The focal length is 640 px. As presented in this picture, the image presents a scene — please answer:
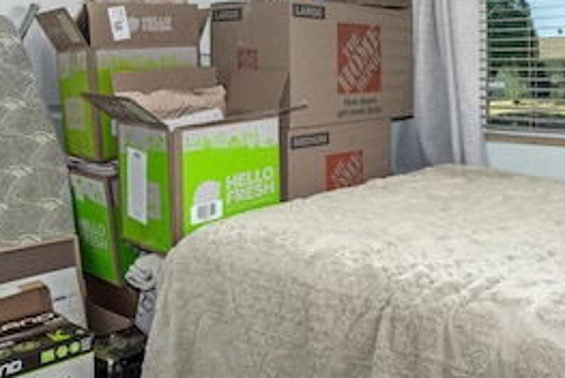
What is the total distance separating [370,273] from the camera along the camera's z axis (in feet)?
4.65

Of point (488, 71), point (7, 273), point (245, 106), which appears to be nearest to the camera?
point (7, 273)

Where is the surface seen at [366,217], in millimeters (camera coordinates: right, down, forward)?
(252, 80, 1883)

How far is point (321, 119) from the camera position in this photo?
2.39m

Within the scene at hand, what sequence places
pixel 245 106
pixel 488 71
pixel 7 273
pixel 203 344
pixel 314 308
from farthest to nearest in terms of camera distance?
pixel 488 71
pixel 245 106
pixel 7 273
pixel 203 344
pixel 314 308

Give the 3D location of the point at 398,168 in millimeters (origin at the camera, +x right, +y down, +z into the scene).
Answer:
(603, -107, 3244)

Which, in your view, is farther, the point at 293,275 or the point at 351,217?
the point at 351,217

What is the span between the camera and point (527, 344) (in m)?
1.08

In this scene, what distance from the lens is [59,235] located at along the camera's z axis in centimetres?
227

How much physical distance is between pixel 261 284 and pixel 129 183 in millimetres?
696

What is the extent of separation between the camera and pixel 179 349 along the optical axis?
177 centimetres

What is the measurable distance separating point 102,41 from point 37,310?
2.77ft

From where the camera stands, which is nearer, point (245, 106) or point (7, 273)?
point (7, 273)

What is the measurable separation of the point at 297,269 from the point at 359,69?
125 cm

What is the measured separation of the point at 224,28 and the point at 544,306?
70.8 inches

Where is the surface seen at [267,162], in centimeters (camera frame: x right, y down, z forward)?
(-4, -10, 219)

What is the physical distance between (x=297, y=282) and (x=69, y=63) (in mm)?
1293

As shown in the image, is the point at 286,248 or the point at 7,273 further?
the point at 7,273

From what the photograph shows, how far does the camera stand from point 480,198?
210 cm

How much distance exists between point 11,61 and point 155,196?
2.50ft

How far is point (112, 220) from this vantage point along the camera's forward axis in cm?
224

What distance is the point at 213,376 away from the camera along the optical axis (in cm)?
168

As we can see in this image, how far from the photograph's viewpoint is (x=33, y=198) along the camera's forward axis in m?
2.26
